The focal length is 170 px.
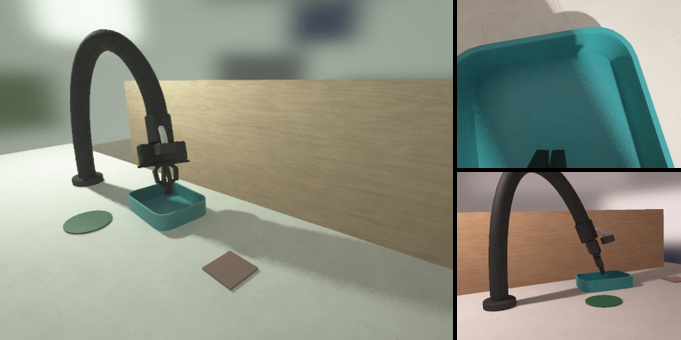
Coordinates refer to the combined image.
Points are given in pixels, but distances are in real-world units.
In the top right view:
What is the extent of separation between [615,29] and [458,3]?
0.159 metres

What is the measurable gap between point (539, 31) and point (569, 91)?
0.217 ft

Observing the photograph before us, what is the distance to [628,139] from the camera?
0.140 m

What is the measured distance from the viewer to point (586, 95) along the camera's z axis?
14.7 cm

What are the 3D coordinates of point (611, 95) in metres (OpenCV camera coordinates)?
(0.037, 0.010, 0.148)

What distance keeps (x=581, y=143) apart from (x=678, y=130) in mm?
87

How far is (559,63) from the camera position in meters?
0.153

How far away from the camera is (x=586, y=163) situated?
13.4 cm

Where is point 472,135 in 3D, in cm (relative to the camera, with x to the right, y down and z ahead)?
(-7.5, 4.0, 13.0)

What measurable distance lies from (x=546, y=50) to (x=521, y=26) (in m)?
0.048

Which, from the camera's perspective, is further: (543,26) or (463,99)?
(543,26)

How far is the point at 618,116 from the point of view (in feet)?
0.472

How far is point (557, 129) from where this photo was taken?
0.456ft

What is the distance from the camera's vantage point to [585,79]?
15.1 cm

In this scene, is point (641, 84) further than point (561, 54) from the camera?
No

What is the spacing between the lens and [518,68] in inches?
5.91

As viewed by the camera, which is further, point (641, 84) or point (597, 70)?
point (597, 70)
